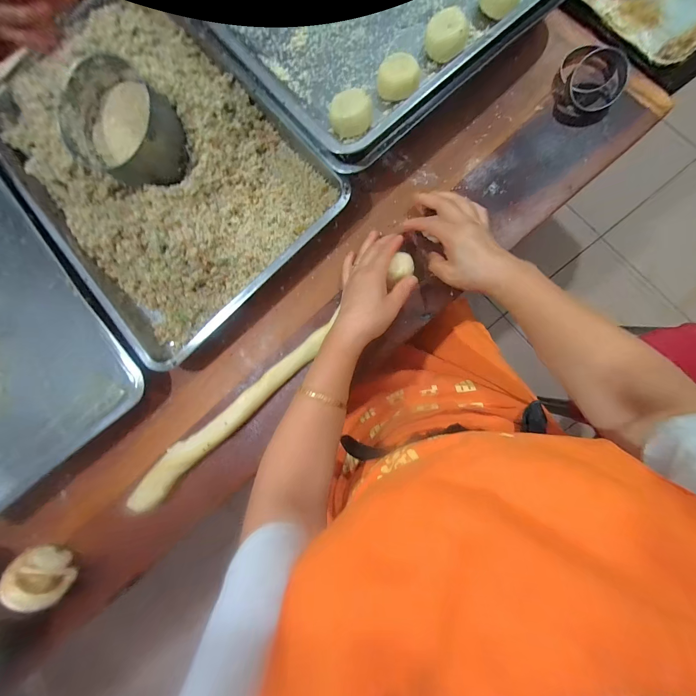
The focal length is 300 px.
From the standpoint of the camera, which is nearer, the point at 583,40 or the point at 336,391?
the point at 336,391

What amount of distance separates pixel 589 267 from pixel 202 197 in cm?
117.6

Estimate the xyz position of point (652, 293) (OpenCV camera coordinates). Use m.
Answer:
(0.919, -0.164, 0.897)

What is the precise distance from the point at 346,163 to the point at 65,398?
0.62m

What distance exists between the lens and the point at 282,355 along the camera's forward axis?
1.478 feet

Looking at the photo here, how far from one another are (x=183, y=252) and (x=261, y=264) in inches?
4.27

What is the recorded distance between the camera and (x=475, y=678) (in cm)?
10.6

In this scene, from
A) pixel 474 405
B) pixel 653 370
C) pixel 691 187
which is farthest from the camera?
pixel 691 187

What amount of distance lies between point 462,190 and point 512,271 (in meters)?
0.16

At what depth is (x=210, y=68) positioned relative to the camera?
47.1 cm

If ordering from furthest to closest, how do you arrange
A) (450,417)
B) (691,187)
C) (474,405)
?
(691,187) > (474,405) > (450,417)

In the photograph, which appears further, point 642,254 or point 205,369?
point 642,254

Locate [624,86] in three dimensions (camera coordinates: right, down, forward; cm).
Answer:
(35.3, -33.5, 38.0)

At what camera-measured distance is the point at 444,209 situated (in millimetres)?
375

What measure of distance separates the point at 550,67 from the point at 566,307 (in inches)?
14.05

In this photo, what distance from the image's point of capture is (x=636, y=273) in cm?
91.7

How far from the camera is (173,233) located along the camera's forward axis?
420 millimetres

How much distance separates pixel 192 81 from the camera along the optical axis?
43.2 cm

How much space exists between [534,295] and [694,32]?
482mm

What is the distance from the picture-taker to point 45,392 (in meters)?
0.53

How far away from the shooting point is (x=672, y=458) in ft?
0.68

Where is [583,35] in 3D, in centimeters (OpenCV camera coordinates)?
(31.7, -42.1, 40.1)

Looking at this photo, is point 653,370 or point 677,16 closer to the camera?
point 653,370
